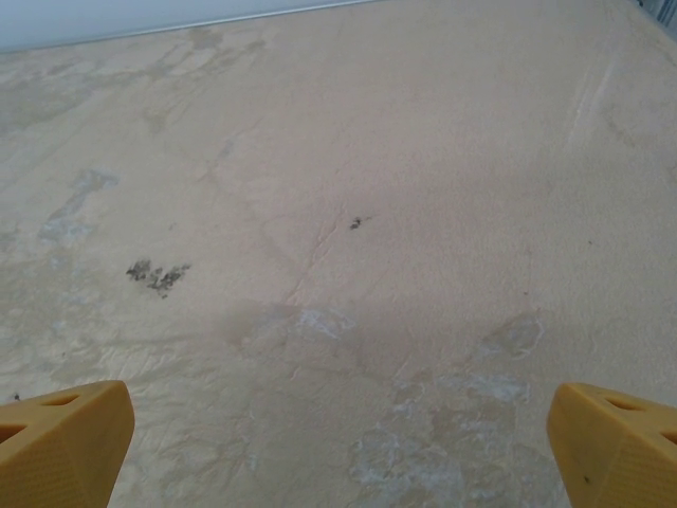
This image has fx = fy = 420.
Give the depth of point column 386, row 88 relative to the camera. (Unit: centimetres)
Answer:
27.7 cm
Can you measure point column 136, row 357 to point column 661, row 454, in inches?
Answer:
6.9 in
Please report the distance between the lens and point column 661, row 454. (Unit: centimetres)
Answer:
6.3 cm
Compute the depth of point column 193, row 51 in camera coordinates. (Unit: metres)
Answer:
0.341 m
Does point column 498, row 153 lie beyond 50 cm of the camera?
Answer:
nope
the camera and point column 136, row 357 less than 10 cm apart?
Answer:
nope
